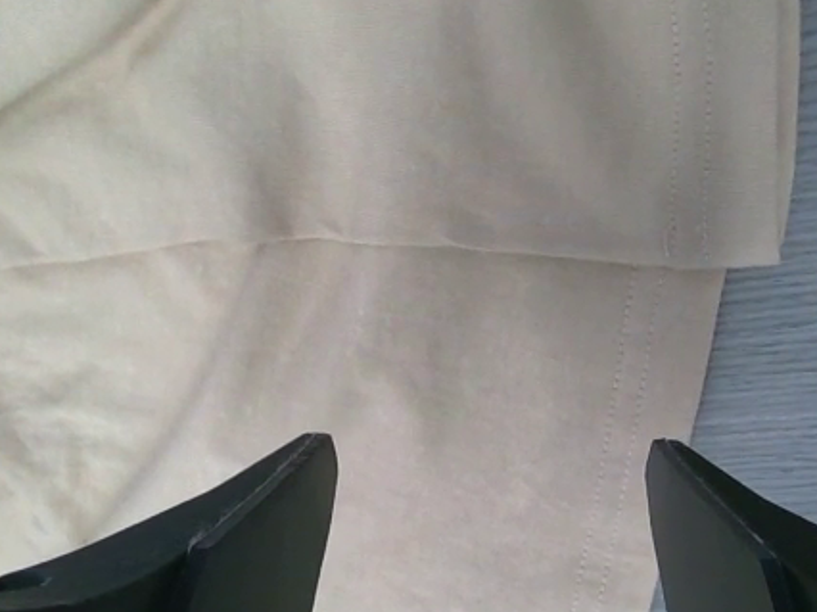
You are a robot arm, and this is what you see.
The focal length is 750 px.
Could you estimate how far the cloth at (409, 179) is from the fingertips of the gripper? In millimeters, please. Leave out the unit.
79

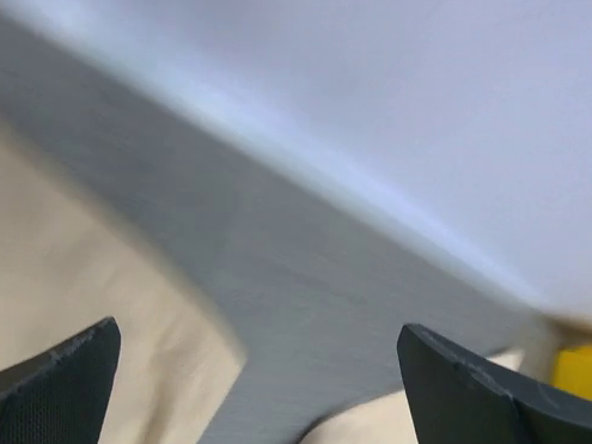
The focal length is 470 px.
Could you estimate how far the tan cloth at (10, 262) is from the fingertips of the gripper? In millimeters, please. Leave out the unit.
101

